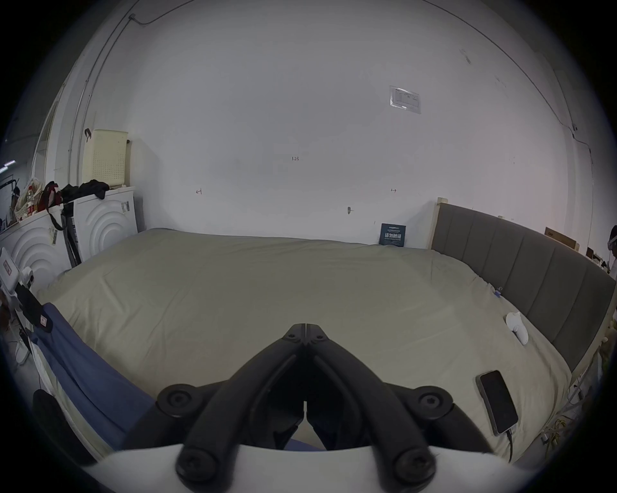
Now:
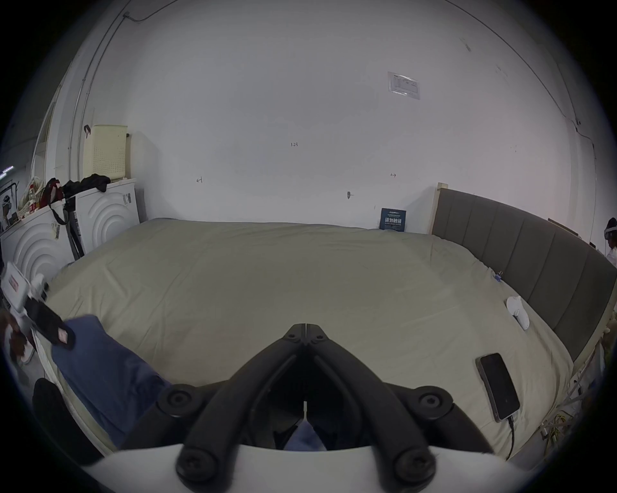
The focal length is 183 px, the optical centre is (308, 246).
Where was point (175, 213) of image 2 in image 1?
[174, 224]
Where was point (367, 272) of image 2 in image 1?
[369, 292]
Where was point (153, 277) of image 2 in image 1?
[152, 293]
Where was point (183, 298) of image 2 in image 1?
[184, 317]
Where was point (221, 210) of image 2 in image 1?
[220, 222]
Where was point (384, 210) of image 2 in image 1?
[384, 225]
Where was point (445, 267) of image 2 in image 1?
[445, 284]
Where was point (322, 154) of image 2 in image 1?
[323, 169]
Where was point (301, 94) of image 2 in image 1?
[303, 108]
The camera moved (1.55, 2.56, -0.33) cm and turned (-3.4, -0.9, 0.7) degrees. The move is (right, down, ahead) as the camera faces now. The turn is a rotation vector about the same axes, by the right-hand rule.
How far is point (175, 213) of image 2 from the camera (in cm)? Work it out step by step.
In image 1: (174, 224)
Lens distortion: too large to triangulate
Estimated depth ~ 113.4 cm
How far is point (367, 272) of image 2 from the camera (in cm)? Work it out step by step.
In image 1: (369, 292)
Lens distortion: small
Without the rotation = (369, 292) rotated by (3.4, 0.9, -0.7) degrees = (372, 280)
Parallax in y = 280 - 272 = 8 px, too small to triangulate
Estimated depth ~ 55.2 cm
